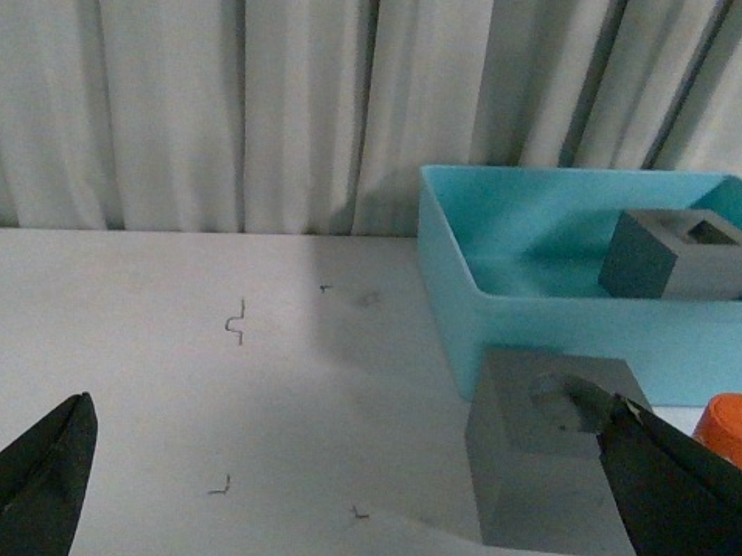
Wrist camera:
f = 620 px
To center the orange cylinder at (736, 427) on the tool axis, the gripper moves 25 centimetres right and 18 centimetres down.
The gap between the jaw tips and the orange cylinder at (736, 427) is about 36 centimetres.
